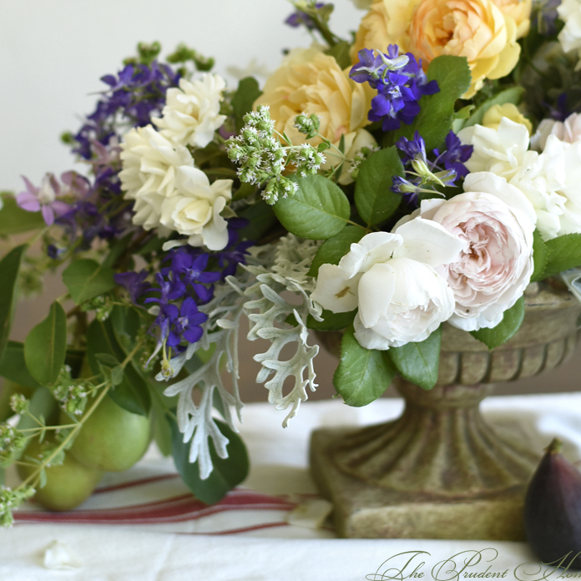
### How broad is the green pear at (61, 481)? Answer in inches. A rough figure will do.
2 inches

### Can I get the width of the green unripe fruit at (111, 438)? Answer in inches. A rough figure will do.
2 inches

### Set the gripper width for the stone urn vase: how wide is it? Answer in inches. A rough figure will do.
7 inches

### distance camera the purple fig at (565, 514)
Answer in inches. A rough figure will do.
27 inches

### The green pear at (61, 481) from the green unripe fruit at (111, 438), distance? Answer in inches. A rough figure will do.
2 inches

